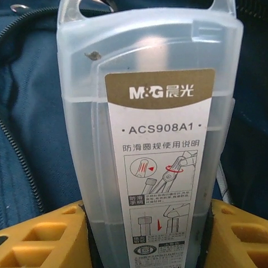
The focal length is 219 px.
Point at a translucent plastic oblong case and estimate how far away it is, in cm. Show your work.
Location: (149, 111)
Endpoints: (68, 134), (226, 134)
Size in the image = 226 - 68 = 158 px
True size ≈ 4.8 cm
Distance from the camera = focal length · true size / size in the image = 219 · 4.8 / 158 = 6.7 cm
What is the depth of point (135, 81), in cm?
5.7
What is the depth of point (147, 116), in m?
0.061
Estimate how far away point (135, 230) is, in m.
0.078
